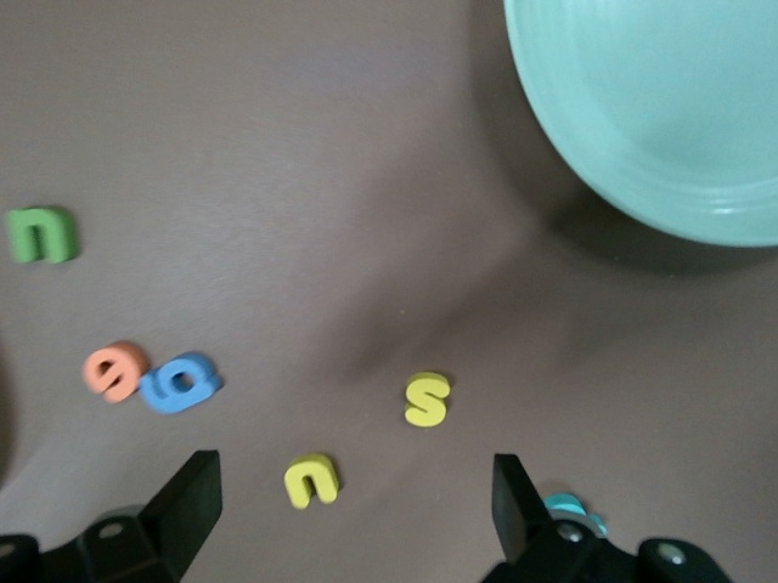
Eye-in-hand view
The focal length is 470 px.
Which way to the blue plate at (652, 94) from the tool tip, left or right?
right
fingertips to the blue plate at (652, 94), forward component along the gripper's pointing direction only?
about 0.040 metres
